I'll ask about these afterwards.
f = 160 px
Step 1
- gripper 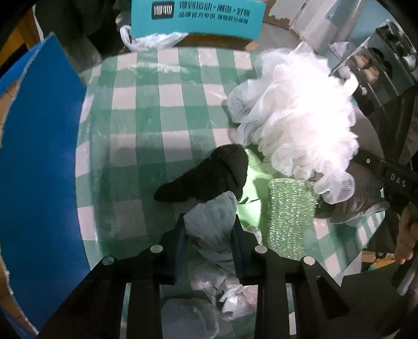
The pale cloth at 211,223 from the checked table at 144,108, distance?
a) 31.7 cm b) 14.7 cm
b
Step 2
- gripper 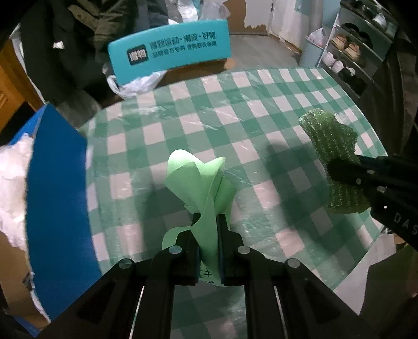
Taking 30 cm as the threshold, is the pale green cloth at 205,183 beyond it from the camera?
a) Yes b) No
b
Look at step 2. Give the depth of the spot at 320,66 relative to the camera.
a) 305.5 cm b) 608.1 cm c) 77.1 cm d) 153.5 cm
c
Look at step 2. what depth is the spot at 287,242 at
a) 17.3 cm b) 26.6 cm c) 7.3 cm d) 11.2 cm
a
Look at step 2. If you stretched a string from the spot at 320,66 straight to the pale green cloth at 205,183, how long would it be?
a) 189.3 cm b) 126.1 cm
b
